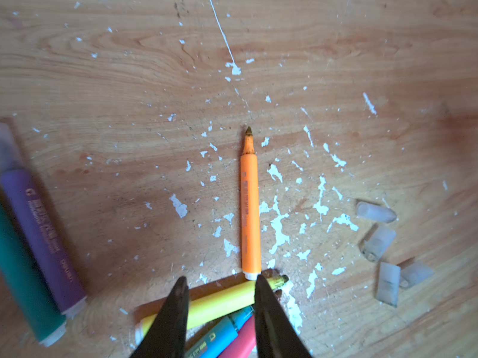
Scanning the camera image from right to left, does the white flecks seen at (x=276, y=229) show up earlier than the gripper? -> Yes
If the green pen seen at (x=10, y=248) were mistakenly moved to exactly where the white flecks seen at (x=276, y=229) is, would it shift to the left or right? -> Right
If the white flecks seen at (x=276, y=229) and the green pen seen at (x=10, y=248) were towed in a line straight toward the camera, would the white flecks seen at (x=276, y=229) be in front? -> No
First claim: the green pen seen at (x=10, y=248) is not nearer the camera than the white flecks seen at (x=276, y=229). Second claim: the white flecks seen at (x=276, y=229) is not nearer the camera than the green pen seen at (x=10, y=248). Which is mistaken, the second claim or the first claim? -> The first claim
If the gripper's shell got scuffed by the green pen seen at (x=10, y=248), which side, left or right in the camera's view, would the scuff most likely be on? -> Left
